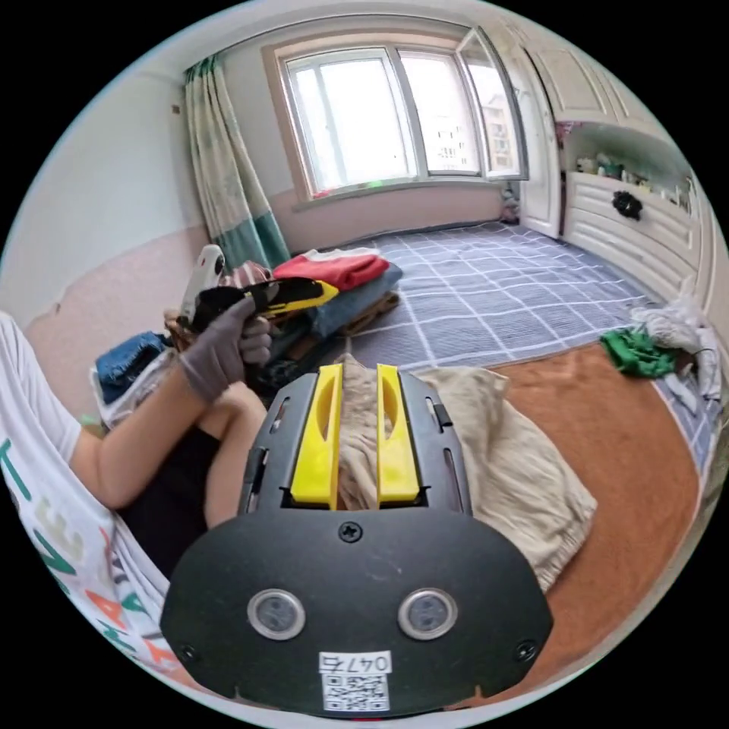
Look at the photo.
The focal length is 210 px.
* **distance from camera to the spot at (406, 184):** 116.1 cm
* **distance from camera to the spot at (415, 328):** 58.8 cm
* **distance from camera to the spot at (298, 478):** 6.3 cm
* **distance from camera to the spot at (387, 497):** 6.1 cm
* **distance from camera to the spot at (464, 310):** 62.0 cm
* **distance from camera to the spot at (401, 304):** 69.3 cm
